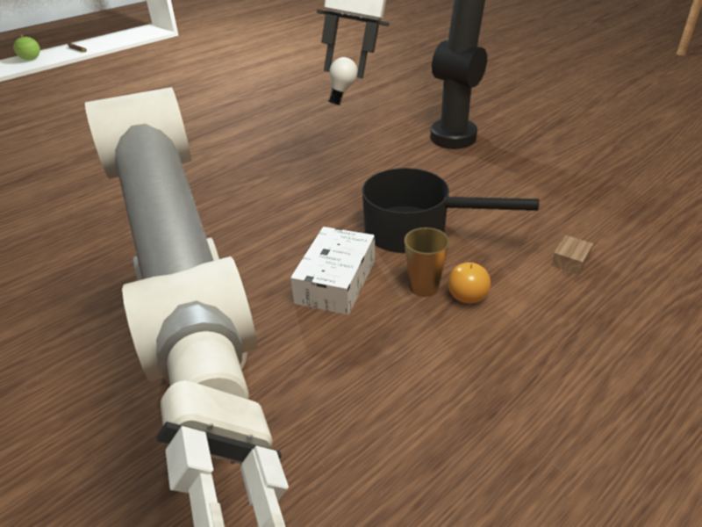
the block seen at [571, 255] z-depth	1.012 m.
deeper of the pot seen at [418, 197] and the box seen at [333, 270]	The pot.
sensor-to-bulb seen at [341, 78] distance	1.008 m.
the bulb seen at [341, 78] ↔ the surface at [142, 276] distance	0.586 m.
